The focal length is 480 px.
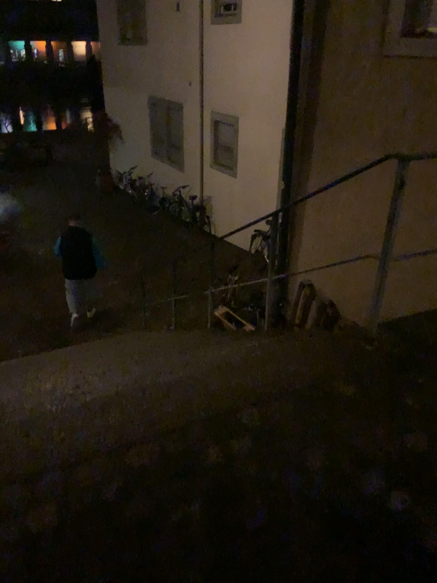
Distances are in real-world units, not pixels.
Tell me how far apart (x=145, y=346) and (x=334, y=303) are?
80.0 inches

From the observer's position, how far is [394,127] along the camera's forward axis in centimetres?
368

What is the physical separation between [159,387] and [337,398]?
2.38 ft

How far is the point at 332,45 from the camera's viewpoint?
4.10 meters

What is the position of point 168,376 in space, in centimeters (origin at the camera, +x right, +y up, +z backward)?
(-22, -41, -215)

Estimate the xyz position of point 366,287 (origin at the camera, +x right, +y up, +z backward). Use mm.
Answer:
(1324, -16, -4270)

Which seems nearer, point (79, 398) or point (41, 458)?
point (41, 458)

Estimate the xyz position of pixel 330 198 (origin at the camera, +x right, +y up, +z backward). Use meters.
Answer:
(1.06, 0.82, -4.51)

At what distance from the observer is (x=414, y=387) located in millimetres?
2004

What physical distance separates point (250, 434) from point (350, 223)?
9.89 feet

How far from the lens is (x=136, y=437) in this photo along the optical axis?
1.74 m

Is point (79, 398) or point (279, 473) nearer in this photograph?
point (279, 473)

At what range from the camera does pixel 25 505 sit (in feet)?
4.79

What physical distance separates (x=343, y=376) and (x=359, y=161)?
2510 millimetres

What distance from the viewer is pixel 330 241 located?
4.65 m

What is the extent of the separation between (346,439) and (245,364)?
0.65 meters

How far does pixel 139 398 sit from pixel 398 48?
3.18m

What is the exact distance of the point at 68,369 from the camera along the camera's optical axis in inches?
144

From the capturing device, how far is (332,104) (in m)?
4.22

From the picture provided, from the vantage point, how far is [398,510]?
4.82 feet
